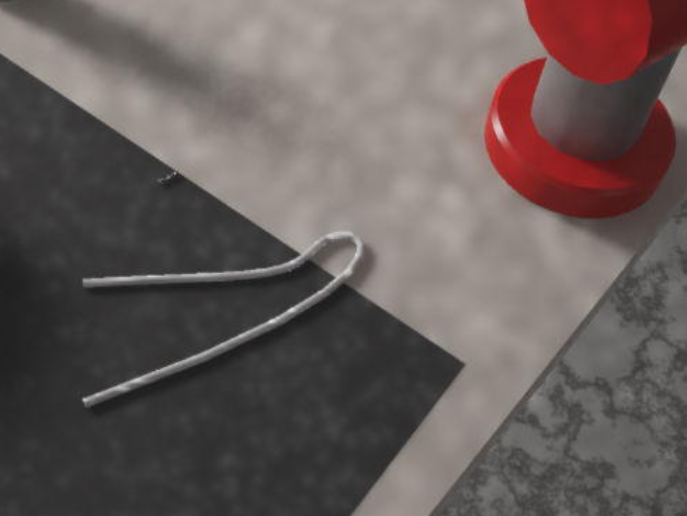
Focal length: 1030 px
<question>Which lies at a shorter distance from the camera: the spot at pixel (665,153) or the spot at pixel (587,328)?</question>
<answer>spot at pixel (665,153)</answer>
<question>How far does the spot at pixel (509,169) lie from the point of view of this shot in cm? Leave out the unit.</question>
<answer>76.2</answer>
<question>What's the range from the camera to the spot at pixel (517,41) in cm? Leave out the unit.</question>
<answer>86.9</answer>
<question>From the camera's point of view, is the spot at pixel (232,426) more than 130cm away?</question>
<answer>No</answer>
<question>how far away is the spot at pixel (514,145) from the camera in this shot
(in cm) Leave out the unit.</question>
<answer>75.4</answer>
